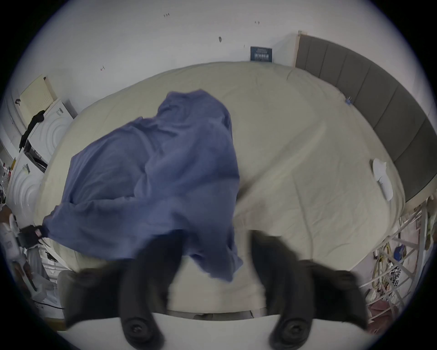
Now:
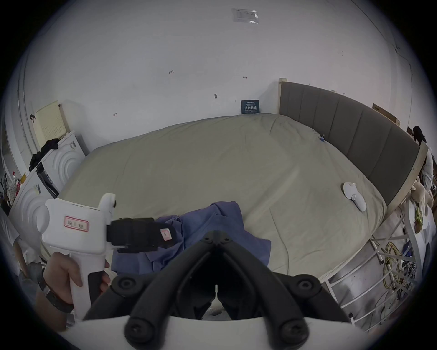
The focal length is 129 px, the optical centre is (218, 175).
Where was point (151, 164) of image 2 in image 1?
[133, 111]
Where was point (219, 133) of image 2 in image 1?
[222, 74]
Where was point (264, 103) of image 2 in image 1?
[279, 53]
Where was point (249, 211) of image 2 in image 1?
[263, 172]
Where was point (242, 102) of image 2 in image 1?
[252, 48]
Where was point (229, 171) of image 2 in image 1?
[233, 113]
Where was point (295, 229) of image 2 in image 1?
[324, 209]
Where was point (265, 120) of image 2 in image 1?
[279, 69]
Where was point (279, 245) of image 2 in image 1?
[303, 232]
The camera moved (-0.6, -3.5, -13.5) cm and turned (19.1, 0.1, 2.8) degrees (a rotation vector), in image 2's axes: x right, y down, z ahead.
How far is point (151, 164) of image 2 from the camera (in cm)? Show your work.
Same point in image 1: (133, 111)
Lens distortion: too large to triangulate
Depth ≈ 57.1 cm
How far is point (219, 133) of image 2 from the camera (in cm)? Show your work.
Same point in image 1: (222, 74)
Lens distortion: too large to triangulate
Depth ≈ 75.1 cm
